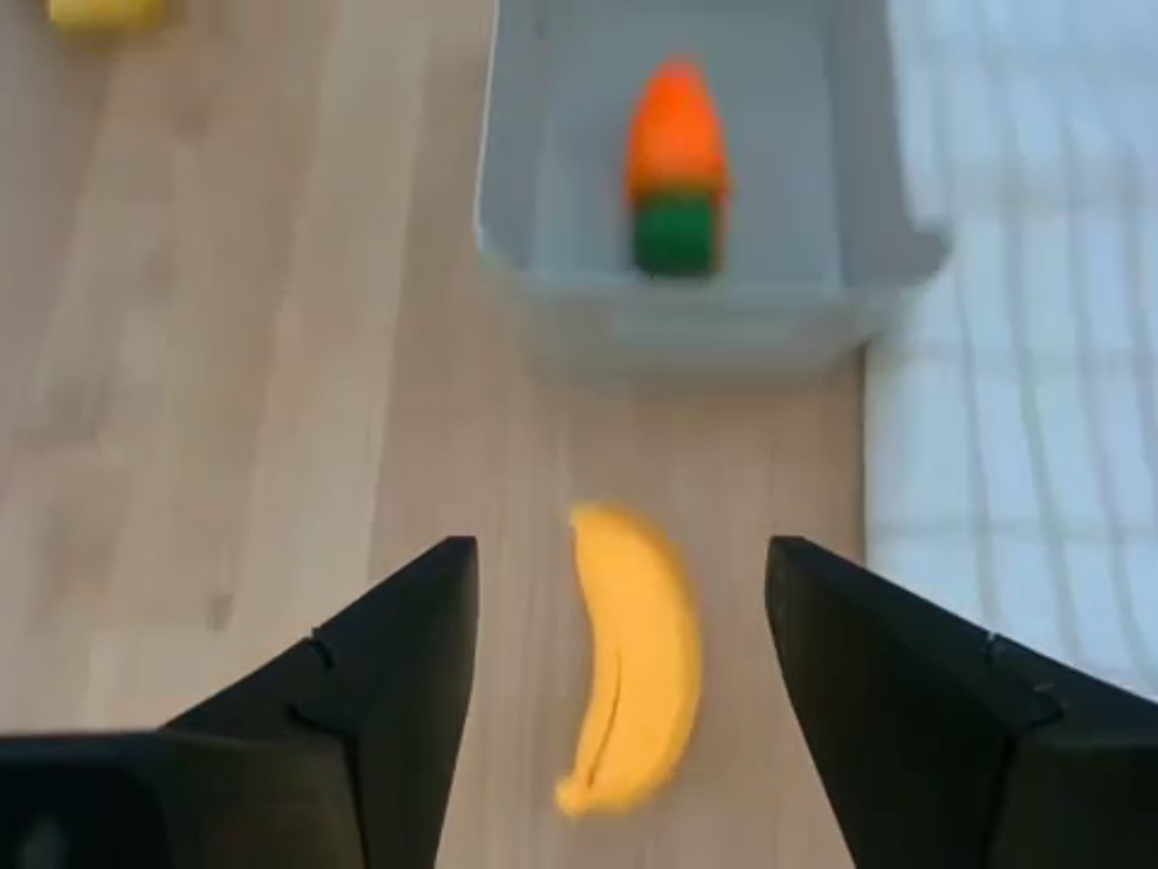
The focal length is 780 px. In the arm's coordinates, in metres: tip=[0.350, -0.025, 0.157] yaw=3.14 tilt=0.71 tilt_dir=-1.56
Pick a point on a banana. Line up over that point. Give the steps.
Banana: at (645, 667)
Spot straight below the gripper: (600, 662)
Error right in the image: about 0.013 m
Error up in the image: about -0.002 m
Image right, in the arm's axes = (cos(yaw), sin(yaw)) = (cos(3.14), sin(3.14)) = (-1.000, 0.002)
Image up, in the arm's axes = (-sin(yaw), cos(yaw)) = (-0.002, -1.000)
Move = error right * image right + error up * image up = 0.013 * (-1.000, 0.002) + (-0.002) * (-0.002, -1.000) = (-0.013, 0.002) m
Goal = tip + move = (0.350, -0.025) + (-0.013, 0.002) = (0.337, -0.023) m
Distance to move = sqrt((-0.013)^2 + 0.002^2) = 0.013 m
Lined up before moving (within 0.02 m)? 0.013 < 0.02, so yes
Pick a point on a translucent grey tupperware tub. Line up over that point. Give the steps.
Translucent grey tupperware tub: at (828, 254)
Spot straight below the gripper: (600, 662)
Error right in the image: about 0.094 m
Error up in the image: about 0.154 m
Image right, in the arm's axes = (cos(yaw), sin(yaw)) = (cos(3.14), sin(3.14)) = (-1.000, 0.002)
Image up, in the arm's axes = (-sin(yaw), cos(yaw)) = (-0.002, -1.000)
Move = error right * image right + error up * image up = 0.094 * (-1.000, 0.002) + 0.154 * (-0.002, -1.000) = (-0.094, -0.154) m
Goal = tip + move = (0.350, -0.025) + (-0.094, -0.154) = (0.256, -0.179) m
Distance to move = sqrt((-0.094)^2 + (-0.154)^2) = 0.180 m
Lined up before moving (within 0.02 m)? 0.180 >= 0.02, so no
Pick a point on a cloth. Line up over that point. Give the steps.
Cloth: at (1096, 372)
Spot straight below the gripper: (600, 662)
Error right in the image: about 0.178 m
Error up in the image: about 0.097 m
Image right, in the arm's axes = (cos(yaw), sin(yaw)) = (cos(3.14), sin(3.14)) = (-1.000, 0.002)
Image up, in the arm's axes = (-sin(yaw), cos(yaw)) = (-0.002, -1.000)
Move = error right * image right + error up * image up = 0.178 * (-1.000, 0.002) + 0.097 * (-0.002, -1.000) = (-0.178, -0.097) m
Goal = tip + move = (0.350, -0.025) + (-0.178, -0.097) = (0.172, -0.122) m
Distance to move = sqrt((-0.178)^2 + (-0.097)^2) = 0.203 m
Lined up before moving (within 0.02 m)? 0.203 >= 0.02, so no
